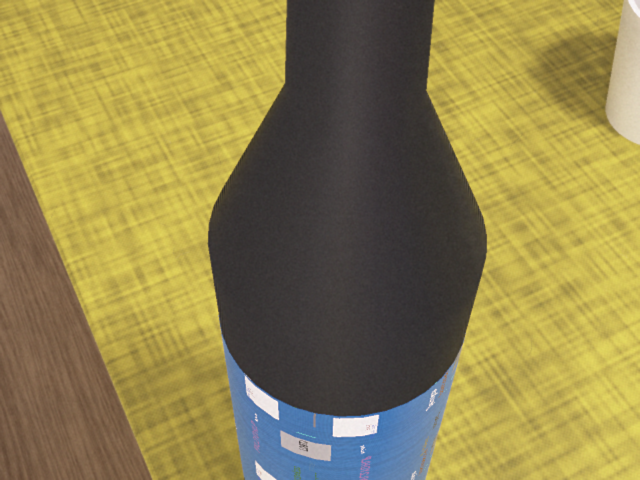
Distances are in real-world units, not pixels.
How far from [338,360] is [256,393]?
0.146ft

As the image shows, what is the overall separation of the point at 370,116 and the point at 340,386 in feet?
0.26

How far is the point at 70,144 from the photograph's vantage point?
1.670ft

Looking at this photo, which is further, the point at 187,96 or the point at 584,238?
the point at 187,96

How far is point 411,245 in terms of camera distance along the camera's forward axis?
8.05 inches

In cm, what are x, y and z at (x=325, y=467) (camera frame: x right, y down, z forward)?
(0.2, 7.1, 27.4)

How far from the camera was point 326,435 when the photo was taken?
0.26 m

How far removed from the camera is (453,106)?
20.91 inches

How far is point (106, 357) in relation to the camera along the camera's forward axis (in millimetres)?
425

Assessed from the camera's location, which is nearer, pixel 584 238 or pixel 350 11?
pixel 350 11

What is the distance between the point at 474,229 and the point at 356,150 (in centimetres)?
5.1

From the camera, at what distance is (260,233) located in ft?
0.69

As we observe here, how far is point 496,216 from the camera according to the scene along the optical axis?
0.48m

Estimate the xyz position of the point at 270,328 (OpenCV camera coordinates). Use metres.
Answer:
(-0.012, 0.022, 0.218)

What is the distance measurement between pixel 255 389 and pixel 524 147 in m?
0.31

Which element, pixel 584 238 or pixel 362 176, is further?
pixel 584 238

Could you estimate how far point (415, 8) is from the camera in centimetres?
16.5

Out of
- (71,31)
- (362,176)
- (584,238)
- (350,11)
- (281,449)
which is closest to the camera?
(350,11)

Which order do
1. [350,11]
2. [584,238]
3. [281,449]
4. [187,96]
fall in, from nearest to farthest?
[350,11] → [281,449] → [584,238] → [187,96]

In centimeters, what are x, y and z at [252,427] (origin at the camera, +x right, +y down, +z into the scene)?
(-2.2, 6.0, 28.0)

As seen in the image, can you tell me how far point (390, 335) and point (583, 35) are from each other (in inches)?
16.53

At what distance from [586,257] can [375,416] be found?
0.25 meters

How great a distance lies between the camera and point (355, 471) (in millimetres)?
276
